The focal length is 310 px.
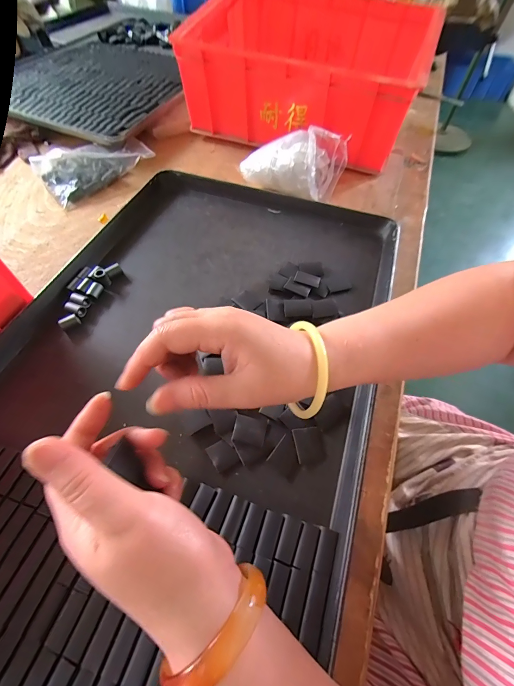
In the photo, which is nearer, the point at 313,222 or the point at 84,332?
the point at 84,332

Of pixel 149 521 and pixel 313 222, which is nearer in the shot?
pixel 149 521

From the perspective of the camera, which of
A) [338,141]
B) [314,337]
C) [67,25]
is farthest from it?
[67,25]

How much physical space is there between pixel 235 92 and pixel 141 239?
1.018 feet

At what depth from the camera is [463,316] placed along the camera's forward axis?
0.808 ft

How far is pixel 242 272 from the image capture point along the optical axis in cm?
41.8

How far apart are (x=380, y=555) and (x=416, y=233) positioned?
45.4 cm

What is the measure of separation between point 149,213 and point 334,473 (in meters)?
0.446

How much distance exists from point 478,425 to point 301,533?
1.070 feet

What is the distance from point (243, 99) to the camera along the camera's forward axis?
0.531 m

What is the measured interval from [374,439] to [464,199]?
203.7 cm

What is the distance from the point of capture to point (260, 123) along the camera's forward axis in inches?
21.95

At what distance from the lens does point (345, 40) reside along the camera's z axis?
0.638 metres

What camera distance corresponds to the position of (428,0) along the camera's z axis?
0.794 meters

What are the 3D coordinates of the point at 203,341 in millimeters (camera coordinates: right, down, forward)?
(-32, -1, 184)

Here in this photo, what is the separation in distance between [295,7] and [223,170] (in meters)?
0.378

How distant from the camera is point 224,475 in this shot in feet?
0.928

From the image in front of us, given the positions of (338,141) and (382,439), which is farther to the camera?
(338,141)

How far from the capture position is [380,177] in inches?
21.77

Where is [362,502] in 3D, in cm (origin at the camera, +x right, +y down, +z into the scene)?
(9.9, 15.0, 29.1)

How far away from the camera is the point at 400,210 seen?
53.0 centimetres

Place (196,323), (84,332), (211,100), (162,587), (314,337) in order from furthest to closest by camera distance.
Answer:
(211,100) → (84,332) → (314,337) → (196,323) → (162,587)

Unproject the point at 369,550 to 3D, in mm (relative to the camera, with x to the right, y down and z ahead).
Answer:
(98, 181, 271)
